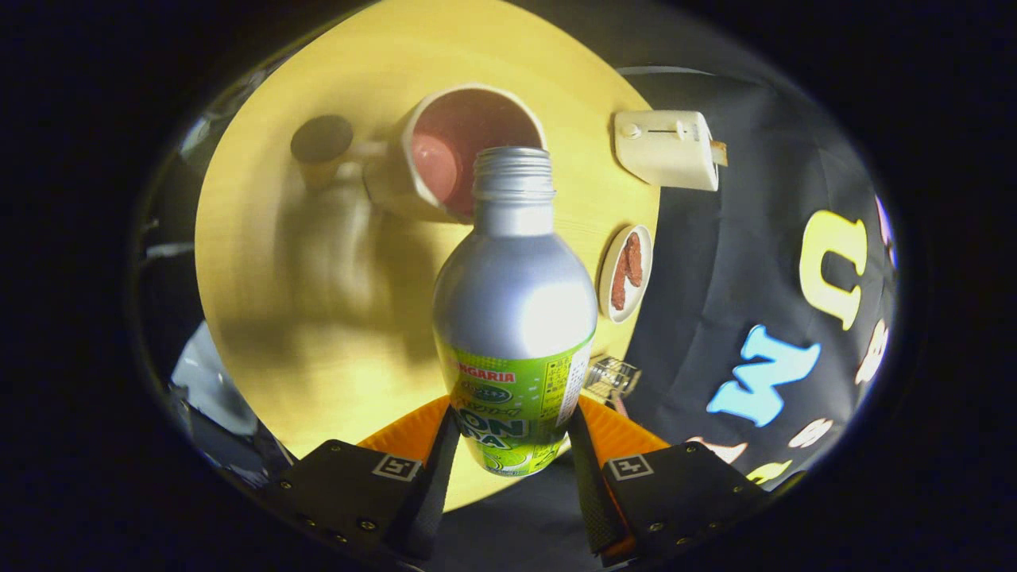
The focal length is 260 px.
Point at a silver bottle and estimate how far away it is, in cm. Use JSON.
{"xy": [515, 302], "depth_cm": 7.5}
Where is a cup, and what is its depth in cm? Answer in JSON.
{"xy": [457, 151], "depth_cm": 20.2}
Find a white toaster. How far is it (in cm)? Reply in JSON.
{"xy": [666, 148], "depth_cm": 28.4}
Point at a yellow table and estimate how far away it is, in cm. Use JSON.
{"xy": [318, 318], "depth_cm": 18.0}
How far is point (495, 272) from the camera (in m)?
0.08
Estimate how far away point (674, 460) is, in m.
0.06
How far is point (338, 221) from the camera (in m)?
0.17
